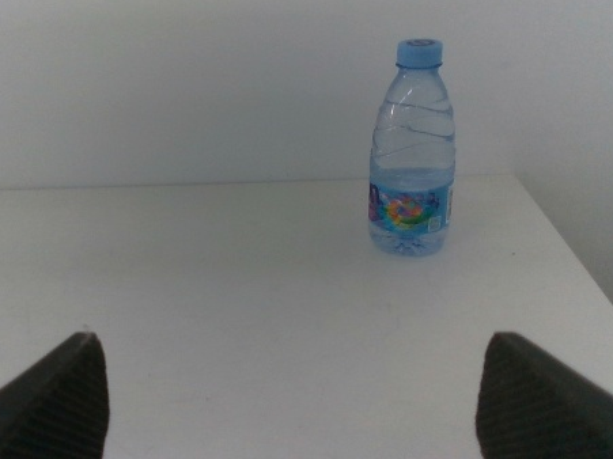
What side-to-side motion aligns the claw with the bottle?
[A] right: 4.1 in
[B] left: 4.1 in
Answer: A
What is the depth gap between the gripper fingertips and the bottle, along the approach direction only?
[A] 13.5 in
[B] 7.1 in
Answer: A
